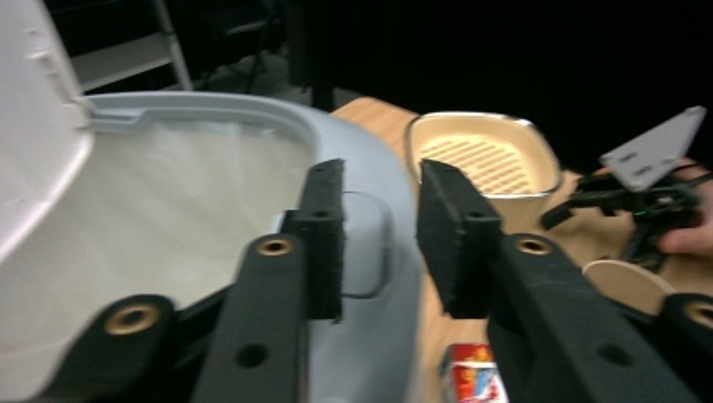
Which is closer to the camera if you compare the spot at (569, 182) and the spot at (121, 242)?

The spot at (121, 242).

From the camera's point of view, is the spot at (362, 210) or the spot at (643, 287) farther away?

The spot at (643, 287).

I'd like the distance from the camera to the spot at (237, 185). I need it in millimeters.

206 millimeters.

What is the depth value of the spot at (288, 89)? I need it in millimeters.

2093 millimeters.

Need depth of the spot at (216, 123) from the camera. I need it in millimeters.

189 millimeters.

